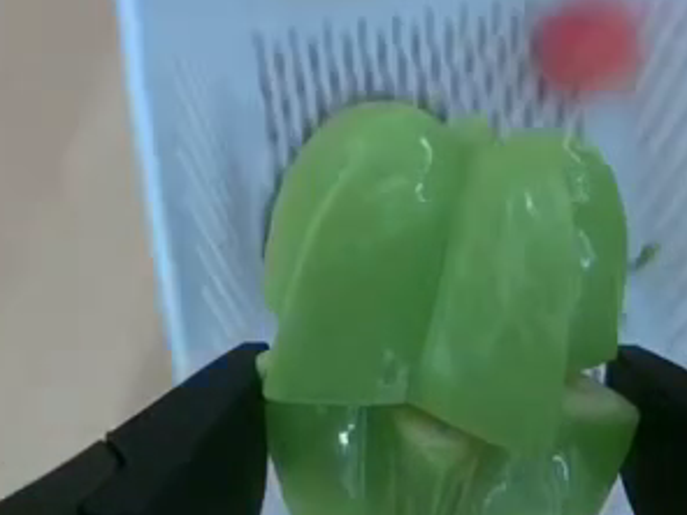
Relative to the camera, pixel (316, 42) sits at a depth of 0.240 m.
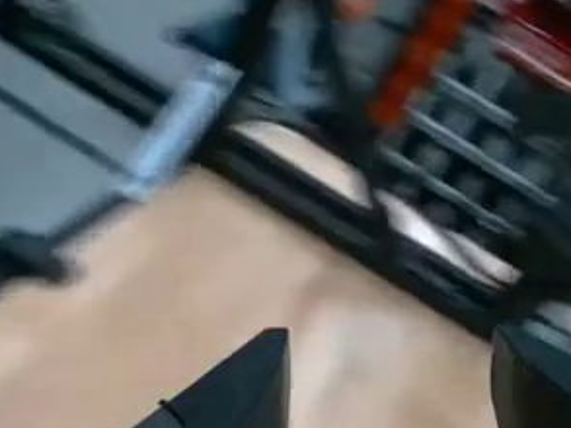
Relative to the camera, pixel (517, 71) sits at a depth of 2.101 m.
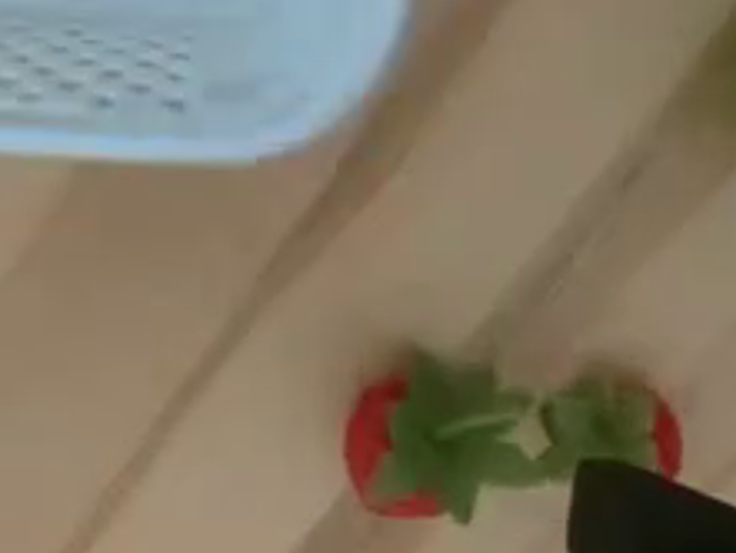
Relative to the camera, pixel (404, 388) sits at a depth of 0.239 m.
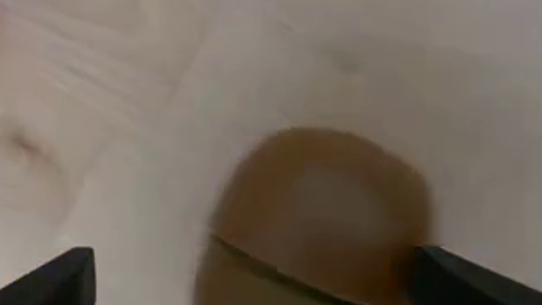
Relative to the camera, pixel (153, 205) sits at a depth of 0.155 m.
